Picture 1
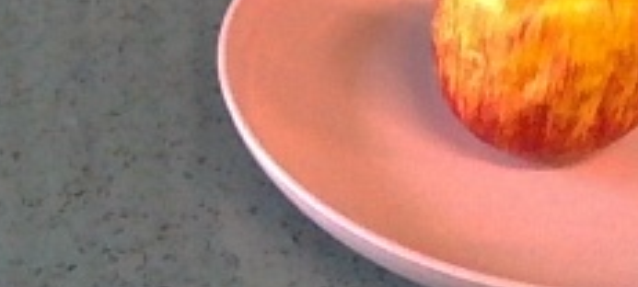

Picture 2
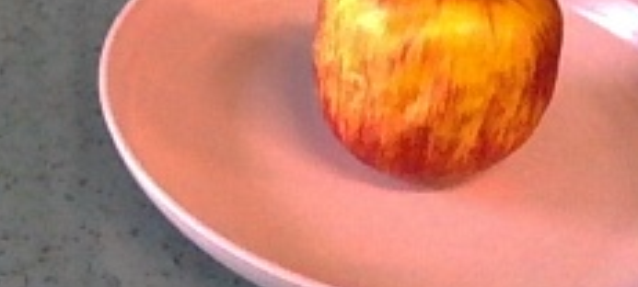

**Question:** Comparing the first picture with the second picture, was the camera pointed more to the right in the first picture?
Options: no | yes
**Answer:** no

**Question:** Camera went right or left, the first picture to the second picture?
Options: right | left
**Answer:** right

